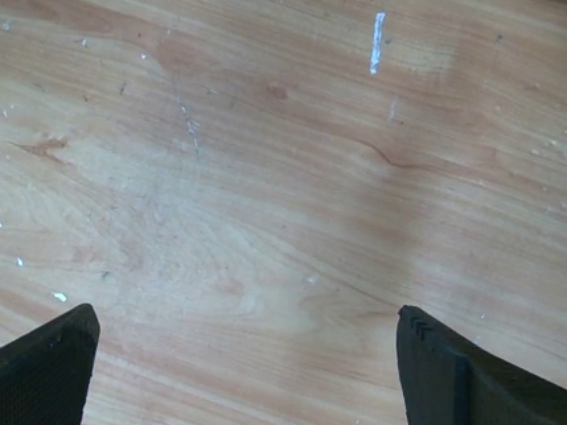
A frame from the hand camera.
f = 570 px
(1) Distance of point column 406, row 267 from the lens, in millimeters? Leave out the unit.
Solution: 252
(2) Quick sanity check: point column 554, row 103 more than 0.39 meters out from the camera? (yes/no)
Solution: no
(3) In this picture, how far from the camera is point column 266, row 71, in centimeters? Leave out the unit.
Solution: 25.6
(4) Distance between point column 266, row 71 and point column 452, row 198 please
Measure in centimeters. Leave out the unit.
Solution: 9.9
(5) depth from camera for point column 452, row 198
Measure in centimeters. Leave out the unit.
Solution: 24.9
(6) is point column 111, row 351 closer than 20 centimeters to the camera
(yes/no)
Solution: no
